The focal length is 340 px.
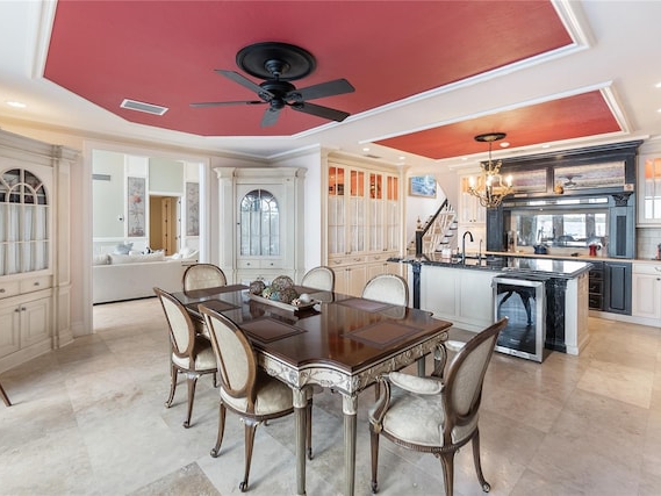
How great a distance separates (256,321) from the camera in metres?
2.30

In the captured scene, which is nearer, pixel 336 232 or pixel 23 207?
pixel 23 207

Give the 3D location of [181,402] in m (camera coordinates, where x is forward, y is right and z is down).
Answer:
(2.77, -1.20, 1.25)

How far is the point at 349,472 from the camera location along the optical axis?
164 centimetres

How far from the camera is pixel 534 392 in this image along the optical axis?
2.91 metres

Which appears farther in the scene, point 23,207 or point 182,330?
point 23,207

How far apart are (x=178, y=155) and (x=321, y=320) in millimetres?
4072

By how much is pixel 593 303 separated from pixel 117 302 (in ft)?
26.2

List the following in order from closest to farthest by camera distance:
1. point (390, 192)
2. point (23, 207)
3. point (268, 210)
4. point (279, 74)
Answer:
point (279, 74)
point (23, 207)
point (268, 210)
point (390, 192)

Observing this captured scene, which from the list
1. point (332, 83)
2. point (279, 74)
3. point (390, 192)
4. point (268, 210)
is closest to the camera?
point (332, 83)

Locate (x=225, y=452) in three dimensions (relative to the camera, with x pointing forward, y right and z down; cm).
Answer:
(215, -66, 128)

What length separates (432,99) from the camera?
129 inches

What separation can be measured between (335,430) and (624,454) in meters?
1.79

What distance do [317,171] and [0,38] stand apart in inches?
147

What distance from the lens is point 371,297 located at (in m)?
3.11

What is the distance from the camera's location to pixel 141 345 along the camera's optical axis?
4.05 meters

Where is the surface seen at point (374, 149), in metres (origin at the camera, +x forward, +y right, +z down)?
(5.45, 0.70, -1.57)

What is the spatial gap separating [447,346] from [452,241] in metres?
7.51

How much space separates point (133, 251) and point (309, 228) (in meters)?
5.96

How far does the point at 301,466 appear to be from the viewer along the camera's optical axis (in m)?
1.76

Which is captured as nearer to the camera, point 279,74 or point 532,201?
point 279,74

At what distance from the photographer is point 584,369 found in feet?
11.0

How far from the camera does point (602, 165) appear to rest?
17.6 feet
